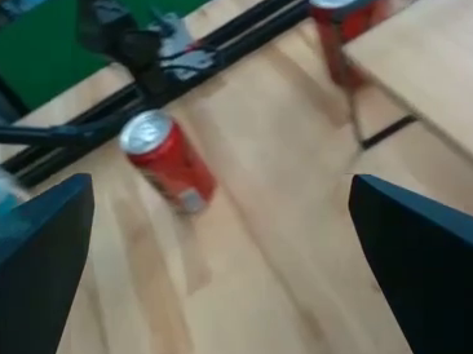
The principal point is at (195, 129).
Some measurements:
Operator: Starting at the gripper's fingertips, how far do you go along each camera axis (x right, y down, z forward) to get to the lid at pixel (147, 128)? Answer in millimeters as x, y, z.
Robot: (-56, -15, 319)
